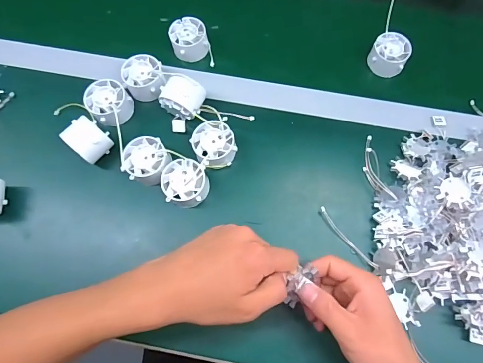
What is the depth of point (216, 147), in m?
0.420
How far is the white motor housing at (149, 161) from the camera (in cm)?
43.0
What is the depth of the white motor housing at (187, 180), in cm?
42.0
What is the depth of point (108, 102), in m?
0.438
